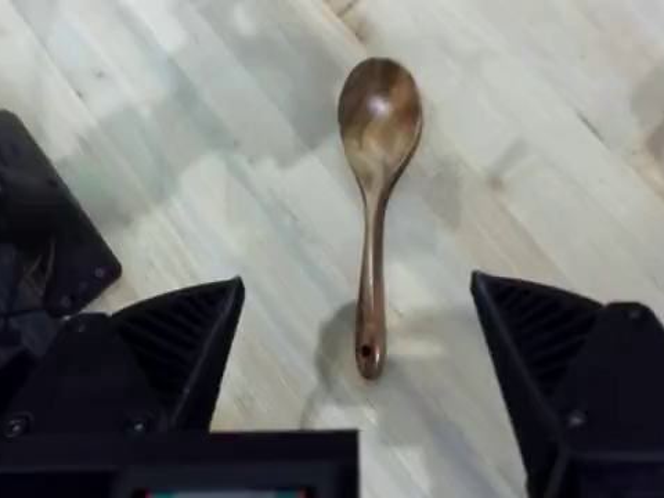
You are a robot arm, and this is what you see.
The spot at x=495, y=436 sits 387 mm from the camera.
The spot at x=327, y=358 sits 419 mm from the camera.
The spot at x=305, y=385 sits 421 mm from the camera.
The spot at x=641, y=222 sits 377 mm from the camera.
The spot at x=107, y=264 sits 455 mm from the camera.
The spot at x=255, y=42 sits 453 mm from the camera.
